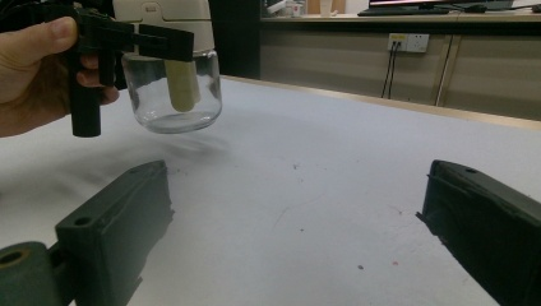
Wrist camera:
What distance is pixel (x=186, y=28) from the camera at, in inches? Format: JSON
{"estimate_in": 8.9}
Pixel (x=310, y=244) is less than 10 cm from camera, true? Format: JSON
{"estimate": false}
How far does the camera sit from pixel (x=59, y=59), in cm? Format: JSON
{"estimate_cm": 24.3}
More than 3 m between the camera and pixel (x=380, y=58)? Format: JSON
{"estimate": false}
